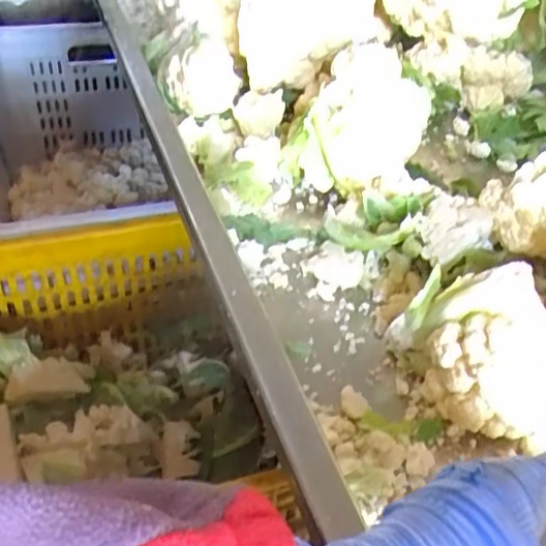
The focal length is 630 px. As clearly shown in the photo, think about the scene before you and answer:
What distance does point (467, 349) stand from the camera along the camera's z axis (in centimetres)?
35.1

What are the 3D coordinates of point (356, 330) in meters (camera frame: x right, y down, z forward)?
(0.055, 0.038, 0.423)

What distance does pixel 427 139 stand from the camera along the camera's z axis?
1.975 feet

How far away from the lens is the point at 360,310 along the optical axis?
1.429 ft

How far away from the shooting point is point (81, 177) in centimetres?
90.1

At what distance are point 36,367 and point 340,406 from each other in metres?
0.386

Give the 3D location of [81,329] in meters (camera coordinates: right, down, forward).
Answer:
(-0.237, 0.070, 0.781)

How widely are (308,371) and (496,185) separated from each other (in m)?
0.185

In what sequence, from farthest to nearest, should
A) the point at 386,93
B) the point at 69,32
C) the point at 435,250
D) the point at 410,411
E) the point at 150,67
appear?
the point at 69,32, the point at 150,67, the point at 386,93, the point at 435,250, the point at 410,411

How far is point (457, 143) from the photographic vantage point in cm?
60.4

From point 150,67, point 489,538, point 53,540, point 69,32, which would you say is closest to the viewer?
point 53,540

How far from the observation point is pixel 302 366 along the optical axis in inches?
15.60

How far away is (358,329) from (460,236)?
0.313 ft

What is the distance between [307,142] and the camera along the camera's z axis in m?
0.489

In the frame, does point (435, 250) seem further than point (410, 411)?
Yes

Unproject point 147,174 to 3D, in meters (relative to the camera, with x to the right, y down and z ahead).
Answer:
(-0.203, -0.160, 1.024)

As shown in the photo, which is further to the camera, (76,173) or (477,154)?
(76,173)

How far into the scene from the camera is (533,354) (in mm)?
361

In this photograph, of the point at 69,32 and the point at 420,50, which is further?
the point at 69,32

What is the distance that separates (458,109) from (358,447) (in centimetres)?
41.7

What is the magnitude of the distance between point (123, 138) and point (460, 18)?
693 mm

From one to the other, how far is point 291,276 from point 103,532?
286 millimetres

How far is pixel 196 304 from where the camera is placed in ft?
2.648
